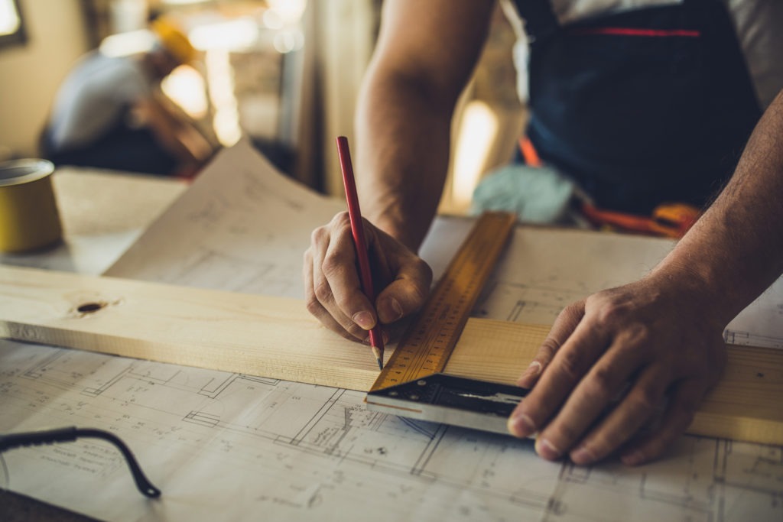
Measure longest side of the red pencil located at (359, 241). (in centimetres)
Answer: 16.5 centimetres.
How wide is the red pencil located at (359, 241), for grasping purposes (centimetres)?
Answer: 0.7 centimetres.
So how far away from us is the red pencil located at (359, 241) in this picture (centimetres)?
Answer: 63.5 centimetres.
